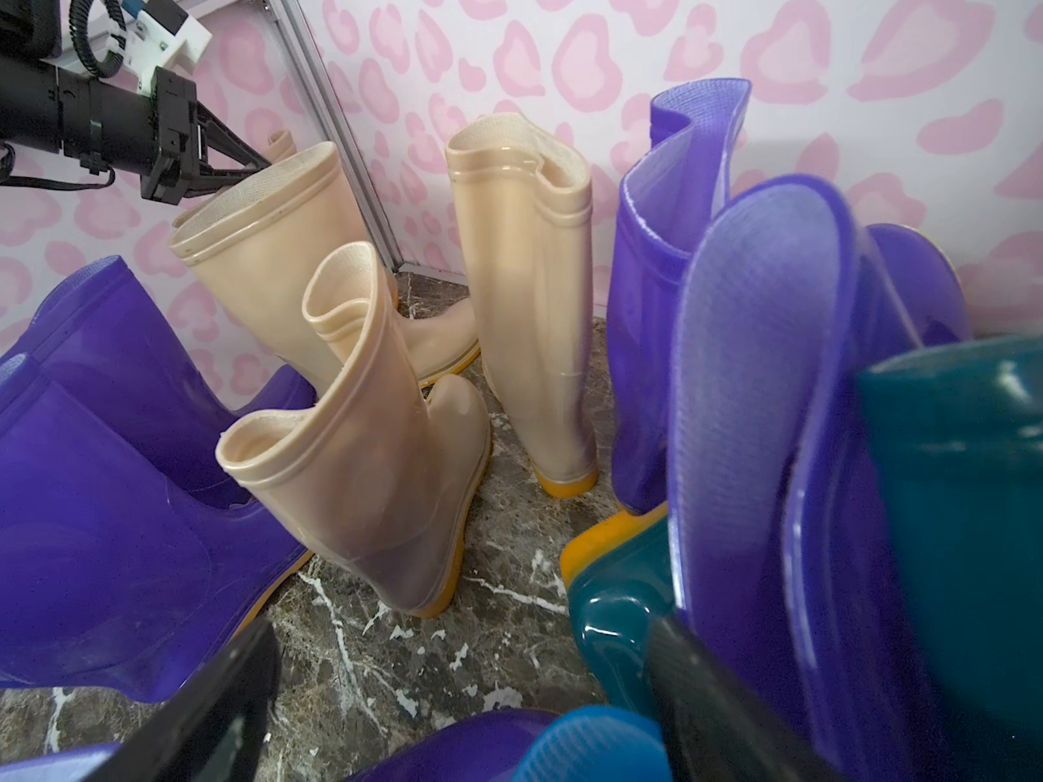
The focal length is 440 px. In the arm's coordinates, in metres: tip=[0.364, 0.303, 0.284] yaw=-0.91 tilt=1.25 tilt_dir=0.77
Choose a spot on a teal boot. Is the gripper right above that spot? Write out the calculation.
Teal boot: at (609, 610)
Going straight down, the gripper lands at: (590, 779)
Offset right in the image ≈ 0.033 m
Offset up in the image ≈ 0.075 m
Image right, in the arm's axes = (cos(yaw), sin(yaw)) = (cos(-0.91), sin(-0.91)) = (0.614, -0.790)
Image up, in the arm's axes = (-sin(yaw), cos(yaw)) = (0.790, 0.614)
Move = offset right × image right + offset up × image up = 0.033 × (0.614, -0.790) + 0.075 × (0.790, 0.614) = (0.080, 0.020) m
New position = tip + move = (0.364, 0.303) + (0.080, 0.020) = (0.444, 0.323) m
Distance to move = √(0.080² + 0.020²) = 0.082 m
Lined up (within 0.02 m)? 0.082 ≥ 0.02, so no
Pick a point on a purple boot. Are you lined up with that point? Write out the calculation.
Purple boot: at (28, 528)
Going straight down, the gripper lands at: (590, 779)
Offset right in the image ≈ -0.299 m
Offset up in the image ≈ 0.098 m
Image right, in the arm's axes = (cos(yaw), sin(yaw)) = (cos(-0.91), sin(-0.91)) = (0.614, -0.790)
Image up, in the arm's axes = (-sin(yaw), cos(yaw)) = (0.790, 0.614)
Move = offset right × image right + offset up × image up = -0.299 × (0.614, -0.790) + 0.098 × (0.790, 0.614) = (-0.106, 0.296) m
New position = tip + move = (0.364, 0.303) + (-0.106, 0.296) = (0.258, 0.599) m
Distance to move = √((-0.106)² + 0.296²) = 0.314 m
Lined up (within 0.02 m)? 0.314 ≥ 0.02, so no
